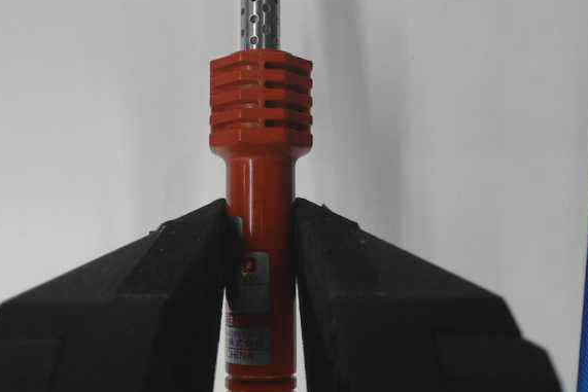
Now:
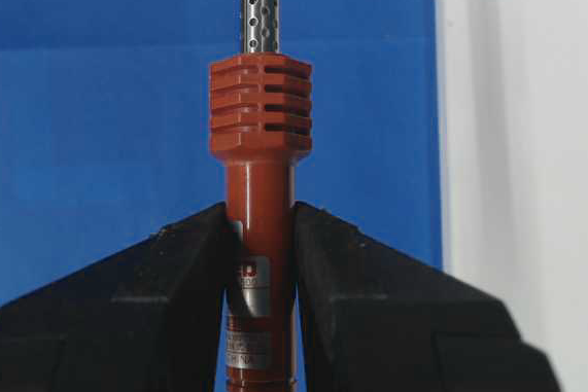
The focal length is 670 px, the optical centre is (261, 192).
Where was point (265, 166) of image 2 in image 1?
moved
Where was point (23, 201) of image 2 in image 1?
out of view
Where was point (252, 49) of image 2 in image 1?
moved
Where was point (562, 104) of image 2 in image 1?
[80, 103]
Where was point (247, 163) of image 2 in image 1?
moved
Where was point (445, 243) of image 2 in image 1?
out of view
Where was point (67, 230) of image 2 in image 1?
out of view
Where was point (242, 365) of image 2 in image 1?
moved
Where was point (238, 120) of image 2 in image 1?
moved
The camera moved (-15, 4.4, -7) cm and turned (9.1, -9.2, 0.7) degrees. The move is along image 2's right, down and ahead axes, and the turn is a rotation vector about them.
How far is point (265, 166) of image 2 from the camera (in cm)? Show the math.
Match in image 1: it moved, so can't triangulate
Depth ≈ 15.2 cm
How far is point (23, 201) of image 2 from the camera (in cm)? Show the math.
Match in image 1: out of view, so can't triangulate
Depth ≈ 29.2 cm
